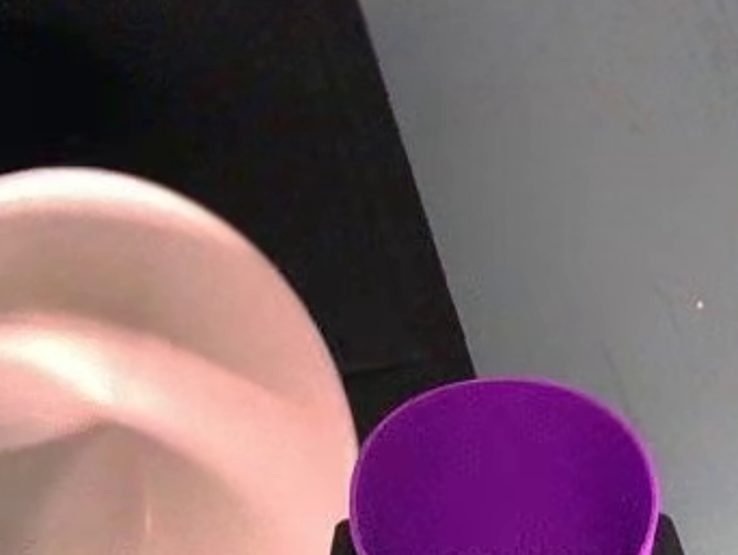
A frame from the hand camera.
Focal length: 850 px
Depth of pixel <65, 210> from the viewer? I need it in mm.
~206mm
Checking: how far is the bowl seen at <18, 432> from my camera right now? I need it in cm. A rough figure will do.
~24cm
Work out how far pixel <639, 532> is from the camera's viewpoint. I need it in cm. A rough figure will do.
~15cm
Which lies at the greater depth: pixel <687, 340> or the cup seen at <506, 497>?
Pixel <687, 340>
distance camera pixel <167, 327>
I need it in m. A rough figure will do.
~0.25m
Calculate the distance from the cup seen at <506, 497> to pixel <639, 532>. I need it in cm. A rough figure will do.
~3cm
